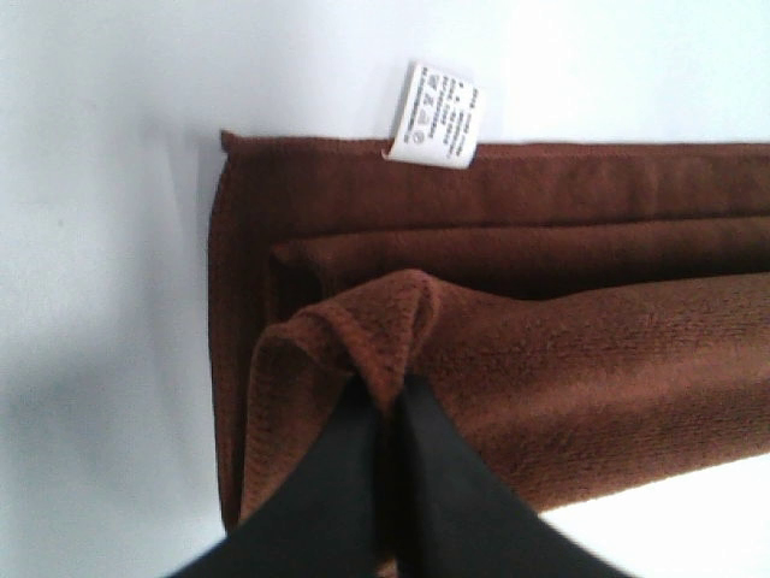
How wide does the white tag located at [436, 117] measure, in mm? About 29 millimeters, judging by the image.
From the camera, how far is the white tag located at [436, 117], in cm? 20.4 centimeters or so.
